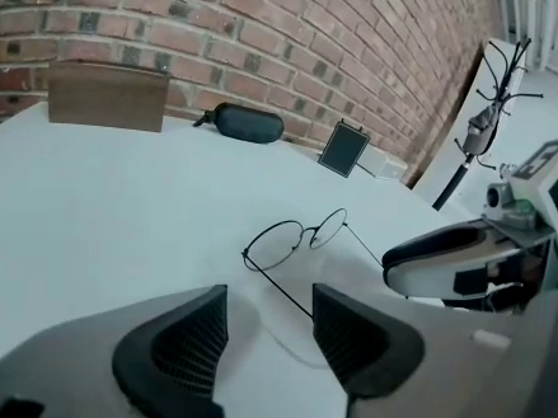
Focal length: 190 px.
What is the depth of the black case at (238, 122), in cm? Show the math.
True size ~ 17.8 cm
Edge pixels: (203, 114), (283, 132)
Size in the image = sqrt((283 - 203)**2 + (132 - 114)**2) = 82 px
Distance from the camera = focal length * true size / size in the image = 190 * 17.8 / 82 = 41.2 cm
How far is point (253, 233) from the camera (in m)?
0.20
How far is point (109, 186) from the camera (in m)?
0.17
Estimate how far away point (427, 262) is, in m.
0.11
